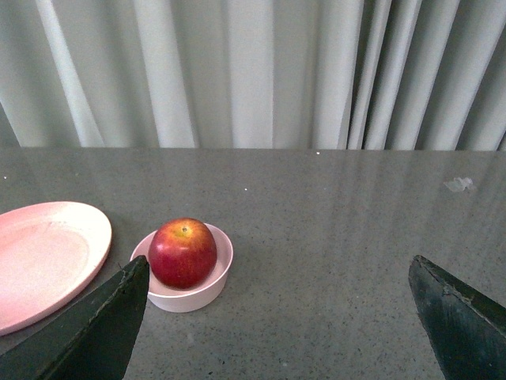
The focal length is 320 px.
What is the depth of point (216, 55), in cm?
62.2
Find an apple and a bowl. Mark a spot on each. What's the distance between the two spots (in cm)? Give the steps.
Apple: at (182, 252), depth ≈ 33.8 cm
Bowl: at (171, 300), depth ≈ 33.9 cm
Difference across the image ≈ 5.3 cm
Depth difference = 33.9 - 33.8 = 0.1 cm
Straight-line distance = √(difference across the image² + depth difference²) = √(5.3² + 0.1²) = 5.3 cm
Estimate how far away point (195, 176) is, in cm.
62.0
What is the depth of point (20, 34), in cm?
63.4
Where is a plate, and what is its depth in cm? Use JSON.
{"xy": [55, 243], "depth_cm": 45.4}
